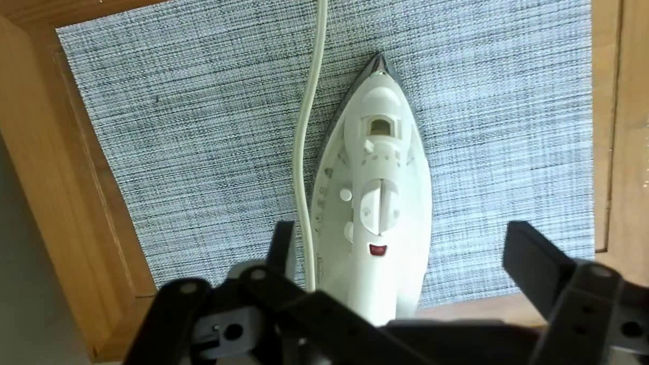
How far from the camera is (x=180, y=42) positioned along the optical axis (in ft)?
1.149

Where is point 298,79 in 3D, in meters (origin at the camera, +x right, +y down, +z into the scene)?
(-0.024, -0.093, 0.354)

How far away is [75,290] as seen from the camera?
1.445ft

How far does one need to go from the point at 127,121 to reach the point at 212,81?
9.4 cm

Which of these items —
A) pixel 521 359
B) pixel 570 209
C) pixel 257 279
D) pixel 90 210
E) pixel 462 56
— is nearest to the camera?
pixel 521 359

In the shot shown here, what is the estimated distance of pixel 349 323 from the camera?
0.286ft

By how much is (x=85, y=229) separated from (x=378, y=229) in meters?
0.331

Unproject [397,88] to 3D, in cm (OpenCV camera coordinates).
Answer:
(5.8, -7.4, 31.0)

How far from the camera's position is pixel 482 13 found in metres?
0.327

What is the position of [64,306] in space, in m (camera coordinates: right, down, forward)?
(-0.313, 0.149, 0.472)

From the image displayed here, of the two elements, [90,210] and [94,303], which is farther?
[94,303]

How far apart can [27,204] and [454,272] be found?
0.468 meters

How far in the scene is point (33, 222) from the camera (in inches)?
17.50

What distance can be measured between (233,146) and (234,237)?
0.317 ft

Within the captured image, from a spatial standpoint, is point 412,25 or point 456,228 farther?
point 456,228

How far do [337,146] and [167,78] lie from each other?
0.171 m

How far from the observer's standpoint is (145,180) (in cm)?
39.4

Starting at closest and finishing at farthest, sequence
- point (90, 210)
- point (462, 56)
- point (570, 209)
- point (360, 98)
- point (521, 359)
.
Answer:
point (521, 359), point (360, 98), point (462, 56), point (570, 209), point (90, 210)

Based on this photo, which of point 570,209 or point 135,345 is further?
point 570,209

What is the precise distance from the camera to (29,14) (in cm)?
35.2

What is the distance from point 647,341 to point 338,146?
24.7 centimetres

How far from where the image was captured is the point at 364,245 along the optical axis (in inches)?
10.18

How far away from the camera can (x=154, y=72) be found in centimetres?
36.0
